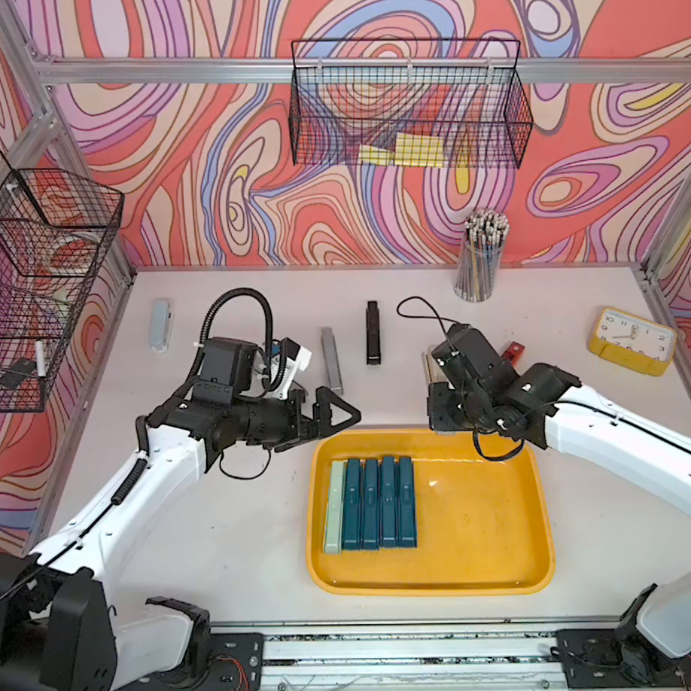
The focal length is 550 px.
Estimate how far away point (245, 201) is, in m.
1.14
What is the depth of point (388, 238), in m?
1.22
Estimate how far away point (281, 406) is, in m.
0.72
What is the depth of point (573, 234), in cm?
121.7
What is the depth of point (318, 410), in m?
0.70
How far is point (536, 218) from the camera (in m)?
1.19
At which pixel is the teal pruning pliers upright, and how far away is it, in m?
(406, 485), 0.869 m
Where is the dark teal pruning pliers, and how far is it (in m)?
(351, 467), 0.910 m
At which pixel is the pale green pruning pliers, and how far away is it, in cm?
(336, 472), 89.2 cm
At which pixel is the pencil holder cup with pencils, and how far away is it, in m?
(486, 231), 1.038 m
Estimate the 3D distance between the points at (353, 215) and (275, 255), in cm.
20.7
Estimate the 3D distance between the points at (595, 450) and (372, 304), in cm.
64.7
